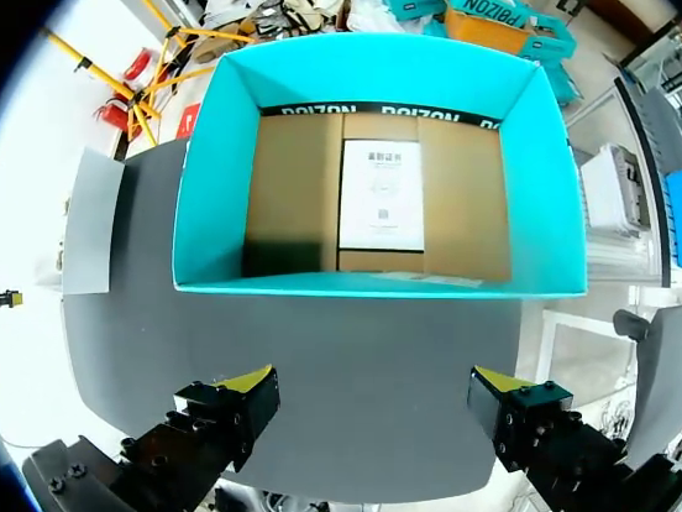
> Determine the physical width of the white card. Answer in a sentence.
I'd estimate 11.5 centimetres.
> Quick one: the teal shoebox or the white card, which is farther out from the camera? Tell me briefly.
the white card
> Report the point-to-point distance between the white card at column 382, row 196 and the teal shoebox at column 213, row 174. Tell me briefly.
Somewhere around 22.4 centimetres.
